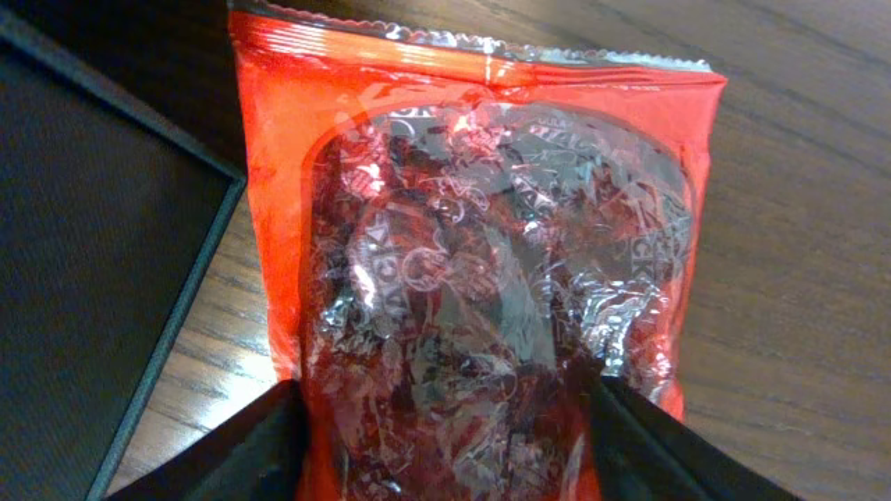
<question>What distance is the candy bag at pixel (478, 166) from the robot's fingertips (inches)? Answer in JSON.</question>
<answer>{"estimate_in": 2.0}</answer>
